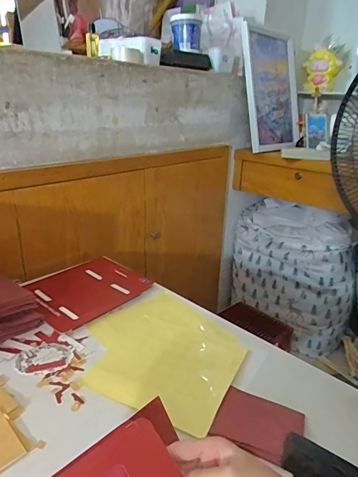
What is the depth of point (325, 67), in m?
1.492
